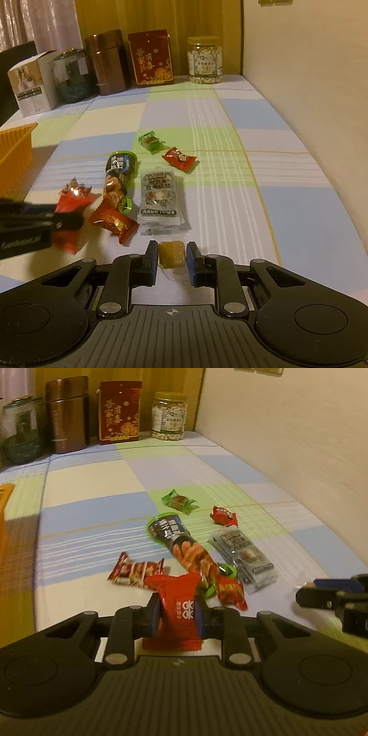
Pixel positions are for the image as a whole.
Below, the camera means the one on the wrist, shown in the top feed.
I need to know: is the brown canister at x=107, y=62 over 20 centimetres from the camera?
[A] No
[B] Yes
B
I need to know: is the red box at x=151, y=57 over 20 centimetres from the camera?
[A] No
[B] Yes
B
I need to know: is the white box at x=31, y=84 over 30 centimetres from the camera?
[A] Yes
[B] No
A
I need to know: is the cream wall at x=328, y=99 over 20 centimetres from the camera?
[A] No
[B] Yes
B
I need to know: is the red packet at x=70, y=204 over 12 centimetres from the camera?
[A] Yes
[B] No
A
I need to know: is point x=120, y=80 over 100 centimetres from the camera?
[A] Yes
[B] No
B
